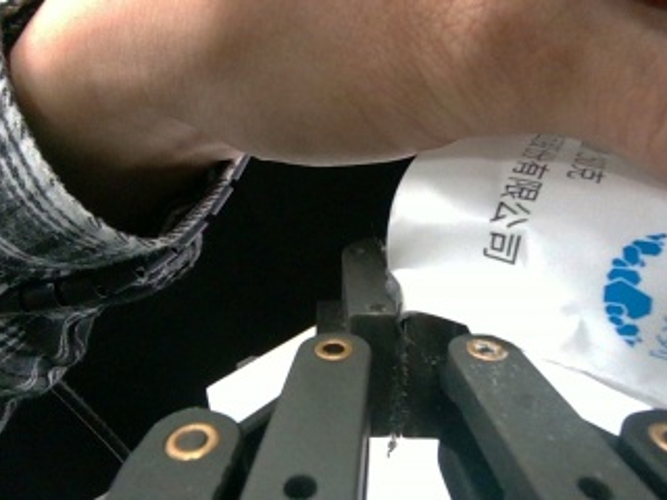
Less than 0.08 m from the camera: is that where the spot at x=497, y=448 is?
yes
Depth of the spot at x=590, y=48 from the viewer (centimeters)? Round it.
7 cm
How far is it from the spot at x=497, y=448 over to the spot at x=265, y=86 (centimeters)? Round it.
7 cm
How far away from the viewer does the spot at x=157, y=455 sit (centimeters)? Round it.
6 cm
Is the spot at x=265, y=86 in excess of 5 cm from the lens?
yes
